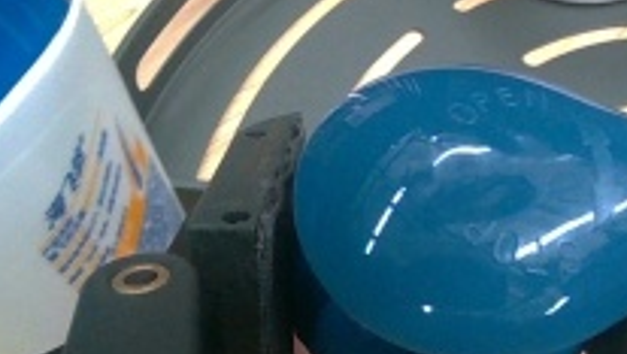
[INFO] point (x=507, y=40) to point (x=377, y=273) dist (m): 0.225
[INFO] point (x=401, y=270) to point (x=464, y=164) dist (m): 0.013
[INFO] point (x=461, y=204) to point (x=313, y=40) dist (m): 0.215
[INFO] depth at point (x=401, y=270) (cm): 6.5
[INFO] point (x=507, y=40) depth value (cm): 26.7
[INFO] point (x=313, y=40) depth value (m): 0.272
